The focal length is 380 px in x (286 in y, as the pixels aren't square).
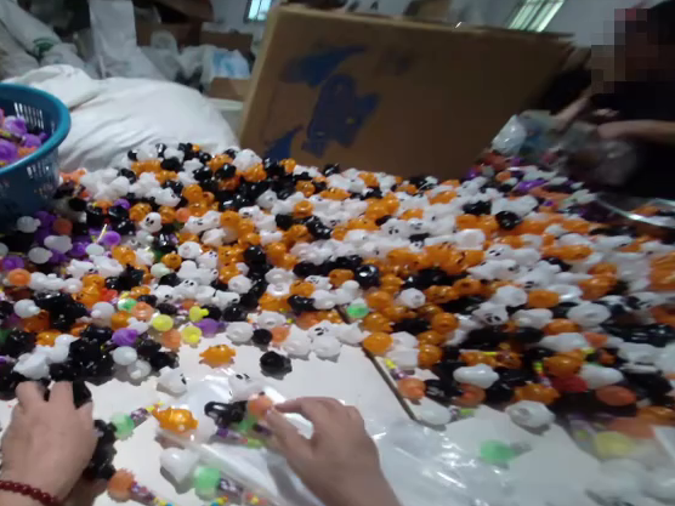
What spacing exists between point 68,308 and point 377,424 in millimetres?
440

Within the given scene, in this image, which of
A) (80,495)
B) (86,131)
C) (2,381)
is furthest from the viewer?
(86,131)

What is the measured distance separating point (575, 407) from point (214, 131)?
2.931 ft

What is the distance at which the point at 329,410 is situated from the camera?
0.361 m

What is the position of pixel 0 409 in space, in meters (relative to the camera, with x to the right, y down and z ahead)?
(-0.349, 0.223, 0.296)

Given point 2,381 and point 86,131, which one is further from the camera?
point 86,131

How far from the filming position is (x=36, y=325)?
40.8 centimetres

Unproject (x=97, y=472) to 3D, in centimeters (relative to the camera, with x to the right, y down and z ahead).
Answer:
(-20.0, 26.8, 26.7)

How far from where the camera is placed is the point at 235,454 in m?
0.368

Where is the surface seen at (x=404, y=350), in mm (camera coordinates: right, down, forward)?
(95, 190, 633)

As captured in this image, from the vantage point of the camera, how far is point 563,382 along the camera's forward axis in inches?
25.80

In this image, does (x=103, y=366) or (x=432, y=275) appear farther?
(x=432, y=275)

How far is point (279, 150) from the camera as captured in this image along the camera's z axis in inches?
48.18

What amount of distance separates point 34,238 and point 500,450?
734 millimetres

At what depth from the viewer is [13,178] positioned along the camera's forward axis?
42.3 cm

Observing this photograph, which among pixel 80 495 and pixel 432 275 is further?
pixel 432 275

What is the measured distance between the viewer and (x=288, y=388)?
1.645ft

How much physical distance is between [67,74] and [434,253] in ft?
4.088

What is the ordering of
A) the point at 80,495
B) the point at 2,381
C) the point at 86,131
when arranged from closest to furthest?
the point at 80,495 < the point at 2,381 < the point at 86,131

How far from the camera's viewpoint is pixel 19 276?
16.14 inches

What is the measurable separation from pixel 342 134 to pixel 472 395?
941 mm

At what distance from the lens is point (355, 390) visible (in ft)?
1.796

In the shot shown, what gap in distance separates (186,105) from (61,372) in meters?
0.888
